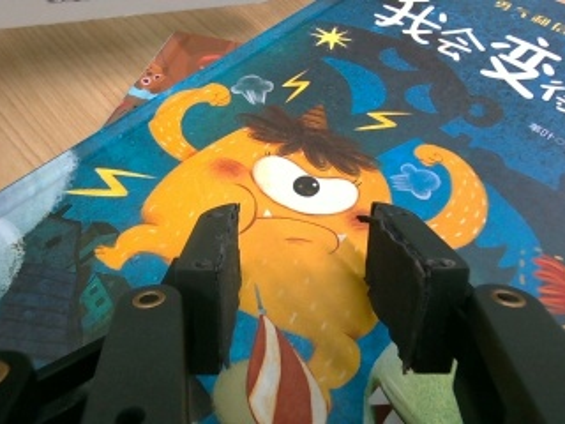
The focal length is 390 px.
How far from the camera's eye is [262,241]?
4.57 inches

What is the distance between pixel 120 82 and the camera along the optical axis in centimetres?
19.8

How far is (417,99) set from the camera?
149mm

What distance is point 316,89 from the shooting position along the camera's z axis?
0.152m

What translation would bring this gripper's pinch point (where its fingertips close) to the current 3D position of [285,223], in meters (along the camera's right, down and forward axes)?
(-0.005, -0.003, 0.007)

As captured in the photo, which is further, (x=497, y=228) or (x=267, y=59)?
(x=267, y=59)

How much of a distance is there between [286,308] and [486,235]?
6.5cm

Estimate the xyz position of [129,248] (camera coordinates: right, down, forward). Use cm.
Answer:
(-4.6, 1.1, 11.4)

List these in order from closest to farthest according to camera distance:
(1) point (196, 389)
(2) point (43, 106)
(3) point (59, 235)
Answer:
1. (1) point (196, 389)
2. (3) point (59, 235)
3. (2) point (43, 106)

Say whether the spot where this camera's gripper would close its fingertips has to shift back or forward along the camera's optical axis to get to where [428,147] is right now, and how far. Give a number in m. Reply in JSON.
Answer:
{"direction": "forward", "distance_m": 0.024}

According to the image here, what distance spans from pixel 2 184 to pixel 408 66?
18.0 cm

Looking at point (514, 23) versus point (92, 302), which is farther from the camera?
point (514, 23)

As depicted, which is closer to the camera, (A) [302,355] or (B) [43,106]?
(A) [302,355]

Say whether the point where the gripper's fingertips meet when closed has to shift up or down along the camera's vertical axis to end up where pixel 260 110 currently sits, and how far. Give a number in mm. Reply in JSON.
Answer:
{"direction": "up", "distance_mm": 45}

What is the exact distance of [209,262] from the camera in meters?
0.070

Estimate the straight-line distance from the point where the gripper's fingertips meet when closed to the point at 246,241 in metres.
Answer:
0.017

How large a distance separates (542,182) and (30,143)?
21.0cm

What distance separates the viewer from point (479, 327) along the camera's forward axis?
0.062 m

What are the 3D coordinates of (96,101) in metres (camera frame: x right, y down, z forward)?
(-0.094, -0.056, 0.190)

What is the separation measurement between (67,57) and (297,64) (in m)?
0.136

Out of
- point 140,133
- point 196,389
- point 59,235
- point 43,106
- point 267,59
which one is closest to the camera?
point 196,389

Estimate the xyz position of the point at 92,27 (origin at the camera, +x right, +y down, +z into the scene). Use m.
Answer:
(-0.113, -0.110, 0.224)

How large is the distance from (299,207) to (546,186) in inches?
3.24

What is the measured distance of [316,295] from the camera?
0.352ft

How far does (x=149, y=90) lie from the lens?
0.164 m

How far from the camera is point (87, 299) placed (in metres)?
0.106

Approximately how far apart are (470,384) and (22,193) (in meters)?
0.137
